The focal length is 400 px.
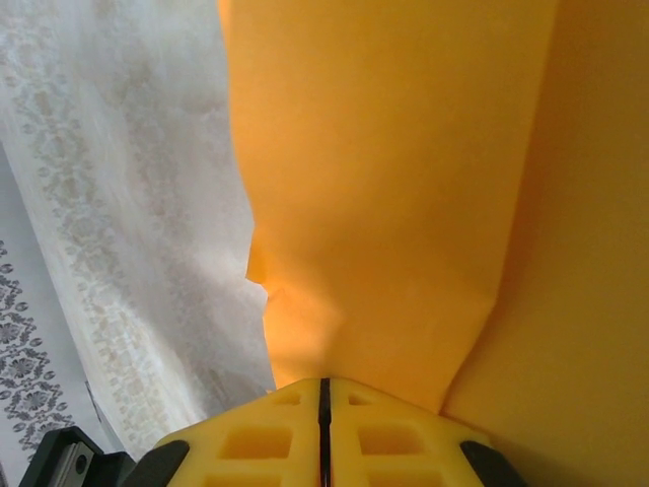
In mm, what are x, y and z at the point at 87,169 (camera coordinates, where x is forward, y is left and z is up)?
(212, 127, 42)

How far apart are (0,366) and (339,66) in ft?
2.321

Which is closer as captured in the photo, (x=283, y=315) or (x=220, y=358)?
(x=283, y=315)

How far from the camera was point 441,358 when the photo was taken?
0.221 feet

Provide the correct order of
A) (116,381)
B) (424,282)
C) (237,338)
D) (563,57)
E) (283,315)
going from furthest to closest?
(116,381)
(237,338)
(283,315)
(424,282)
(563,57)

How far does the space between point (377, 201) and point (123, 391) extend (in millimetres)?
378

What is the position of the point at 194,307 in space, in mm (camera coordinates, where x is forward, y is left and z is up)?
(154, 50, -23)

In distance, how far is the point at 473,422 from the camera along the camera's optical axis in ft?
0.222

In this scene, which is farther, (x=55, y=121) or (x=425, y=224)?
(x=55, y=121)

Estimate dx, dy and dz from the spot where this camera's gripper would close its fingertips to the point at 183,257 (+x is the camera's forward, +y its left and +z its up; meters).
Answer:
(0.053, 0.053, 0.032)

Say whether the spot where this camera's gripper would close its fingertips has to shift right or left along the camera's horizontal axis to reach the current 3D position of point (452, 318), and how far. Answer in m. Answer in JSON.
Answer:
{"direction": "right", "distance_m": 0.020}

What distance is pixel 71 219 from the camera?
293 millimetres

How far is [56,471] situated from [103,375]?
343 millimetres

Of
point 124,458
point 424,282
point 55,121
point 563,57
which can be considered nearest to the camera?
point 563,57

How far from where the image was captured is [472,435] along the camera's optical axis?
0.213ft

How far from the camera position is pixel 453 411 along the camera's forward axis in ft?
0.230

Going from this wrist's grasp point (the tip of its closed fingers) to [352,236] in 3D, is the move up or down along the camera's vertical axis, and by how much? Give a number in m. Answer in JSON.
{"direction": "up", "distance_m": 0.037}

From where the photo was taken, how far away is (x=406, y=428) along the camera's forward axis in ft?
0.229

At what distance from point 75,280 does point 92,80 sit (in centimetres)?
27.2

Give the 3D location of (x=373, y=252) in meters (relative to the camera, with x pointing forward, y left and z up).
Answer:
(0.070, -0.009, -0.001)

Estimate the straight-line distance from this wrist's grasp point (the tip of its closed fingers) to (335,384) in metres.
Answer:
0.010

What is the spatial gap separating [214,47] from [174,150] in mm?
42

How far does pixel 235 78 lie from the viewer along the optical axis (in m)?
0.084

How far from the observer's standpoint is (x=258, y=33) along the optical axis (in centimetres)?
7.5

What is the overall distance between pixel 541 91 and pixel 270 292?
74 mm

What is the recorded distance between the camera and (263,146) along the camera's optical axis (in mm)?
86

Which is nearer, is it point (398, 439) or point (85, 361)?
point (398, 439)
